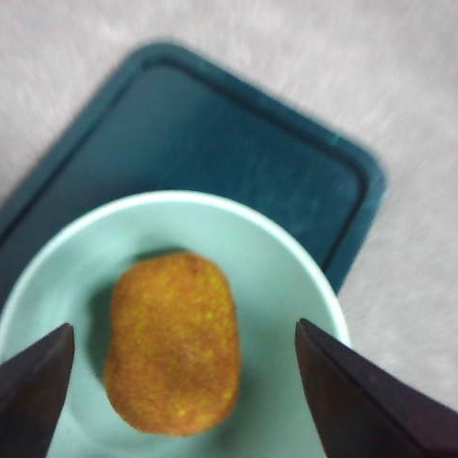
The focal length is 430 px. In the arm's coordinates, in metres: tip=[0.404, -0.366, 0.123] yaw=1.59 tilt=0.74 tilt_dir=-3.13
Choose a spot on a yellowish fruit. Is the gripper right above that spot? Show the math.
Yellowish fruit: pixel (175, 341)
Going straight down, the gripper lands at: (188, 349)
Offset right in the image ≈ -0.005 m
Offset up in the image ≈ 0.003 m
Image right, in the arm's axes = (cos(yaw), sin(yaw)) = (cos(1.59), sin(1.59)) = (-0.019, 1.000)
Image up, in the arm's axes = (-sin(yaw), cos(yaw)) = (-1.000, -0.019)
Move = offset right × image right + offset up × image up = -0.005 × (-0.019, 1.000) + 0.003 × (-1.000, -0.019) = (-0.003, -0.005) m
New position = tip + move = (0.404, -0.366) + (-0.003, -0.005) = (0.401, -0.371) m
Length of the move = √((-0.003)² + (-0.005)²) = 0.006 m
Lined up (within 0.02 m)? 0.006 < 0.02, so yes
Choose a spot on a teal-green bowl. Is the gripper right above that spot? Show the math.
Teal-green bowl: pixel (59, 272)
Going straight down, the gripper lands at: (188, 349)
Offset right in the image ≈ -0.050 m
Offset up in the image ≈ 0.029 m
Image right, in the arm's axes = (cos(yaw), sin(yaw)) = (cos(1.59), sin(1.59)) = (-0.019, 1.000)
Image up, in the arm's axes = (-sin(yaw), cos(yaw)) = (-1.000, -0.019)
Move = offset right × image right + offset up × image up = -0.050 × (-0.019, 1.000) + 0.029 × (-1.000, -0.019) = (-0.028, -0.051) m
New position = tip + move = (0.404, -0.366) + (-0.028, -0.051) = (0.376, -0.417) m
Length of the move = √((-0.028)² + (-0.051)²) = 0.058 m
Lined up (within 0.02 m)? 0.058 ≥ 0.02, so no
